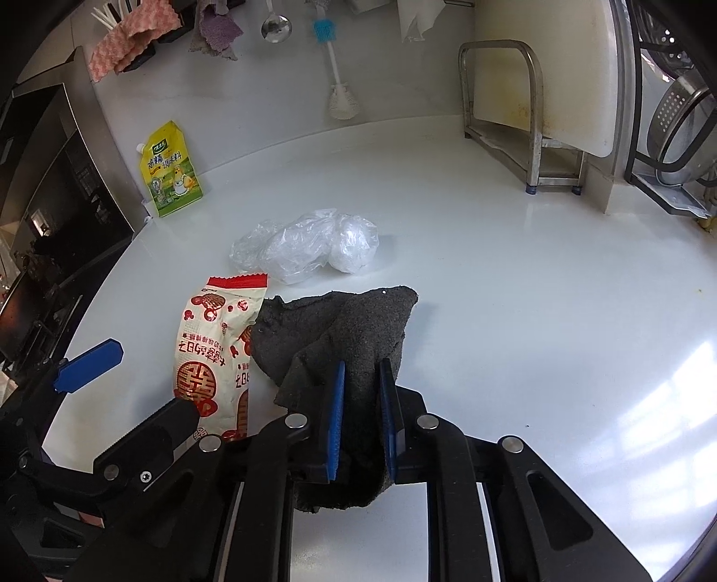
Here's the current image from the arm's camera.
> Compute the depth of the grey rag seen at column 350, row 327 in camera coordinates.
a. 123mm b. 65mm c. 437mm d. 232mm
a. 123mm
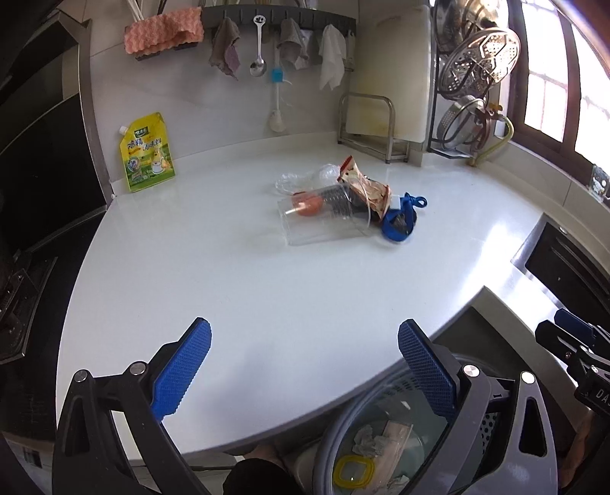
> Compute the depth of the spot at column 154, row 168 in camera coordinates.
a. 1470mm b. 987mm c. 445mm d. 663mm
c. 445mm
